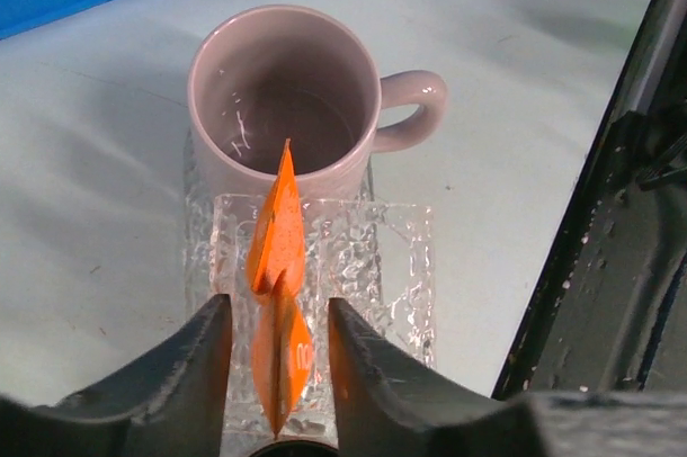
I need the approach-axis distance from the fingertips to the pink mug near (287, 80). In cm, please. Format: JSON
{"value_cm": 16.7}

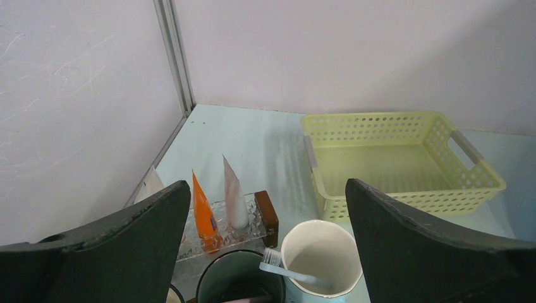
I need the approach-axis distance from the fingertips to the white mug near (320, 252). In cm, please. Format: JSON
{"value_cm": 3.2}

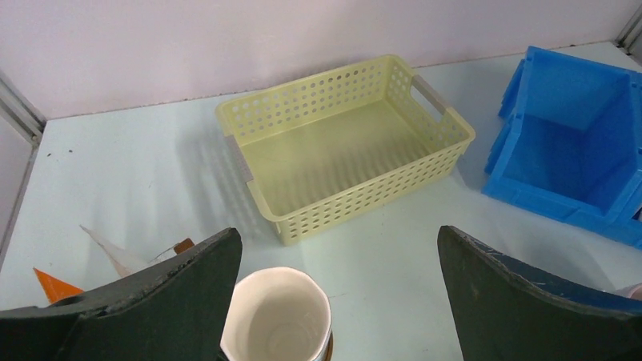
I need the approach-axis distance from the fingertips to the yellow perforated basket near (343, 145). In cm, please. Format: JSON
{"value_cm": 32.7}

